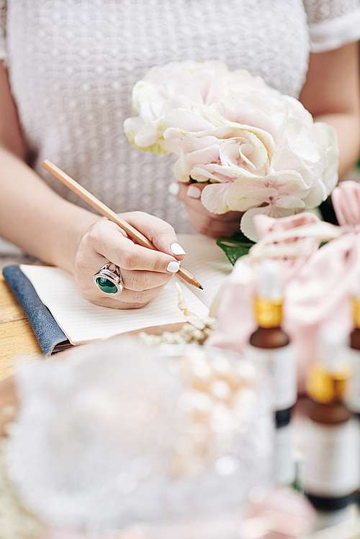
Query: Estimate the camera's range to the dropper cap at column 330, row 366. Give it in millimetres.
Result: 332
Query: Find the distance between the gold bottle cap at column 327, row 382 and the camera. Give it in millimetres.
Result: 334
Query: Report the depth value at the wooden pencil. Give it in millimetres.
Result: 609
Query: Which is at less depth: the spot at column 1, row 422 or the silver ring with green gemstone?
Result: spot at column 1, row 422
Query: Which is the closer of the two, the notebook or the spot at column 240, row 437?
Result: spot at column 240, row 437
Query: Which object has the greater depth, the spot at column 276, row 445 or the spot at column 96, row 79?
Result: spot at column 96, row 79
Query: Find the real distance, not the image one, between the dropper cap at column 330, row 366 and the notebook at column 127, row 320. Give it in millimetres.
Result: 279
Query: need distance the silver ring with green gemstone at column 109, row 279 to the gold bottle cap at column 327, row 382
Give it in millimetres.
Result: 277
